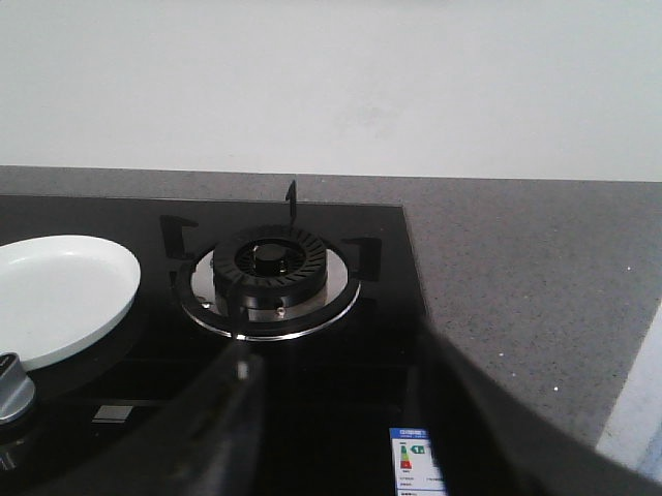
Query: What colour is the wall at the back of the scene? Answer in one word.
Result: White
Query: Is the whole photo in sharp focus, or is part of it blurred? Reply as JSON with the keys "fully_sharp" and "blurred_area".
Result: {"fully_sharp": false, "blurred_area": "bottom centre"}
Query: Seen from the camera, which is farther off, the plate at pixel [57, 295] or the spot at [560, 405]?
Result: The plate at pixel [57, 295] is the farther one.
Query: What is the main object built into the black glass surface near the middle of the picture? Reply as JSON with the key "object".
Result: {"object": "gas burner"}
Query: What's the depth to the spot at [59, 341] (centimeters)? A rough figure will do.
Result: Around 42 cm.
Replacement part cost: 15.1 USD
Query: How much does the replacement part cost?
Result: The replacement part costs 15.1 USD.
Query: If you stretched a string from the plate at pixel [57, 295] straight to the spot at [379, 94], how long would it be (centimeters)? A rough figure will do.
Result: About 46 cm.
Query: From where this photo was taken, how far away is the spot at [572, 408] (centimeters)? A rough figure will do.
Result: Looks like 39 cm.
